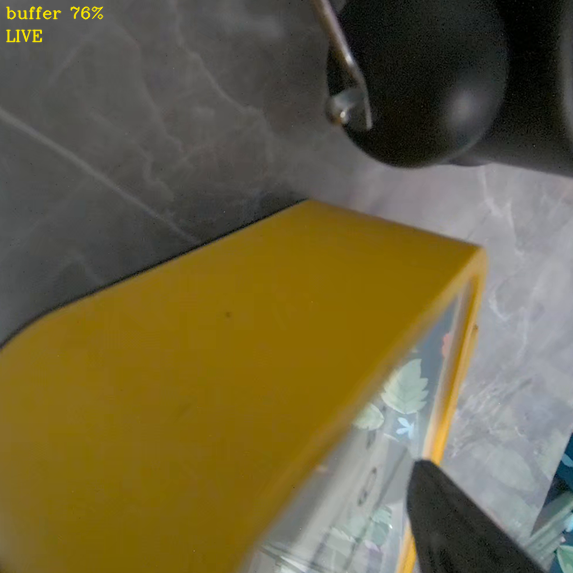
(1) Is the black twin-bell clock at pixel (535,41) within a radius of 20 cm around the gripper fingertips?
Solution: Yep.
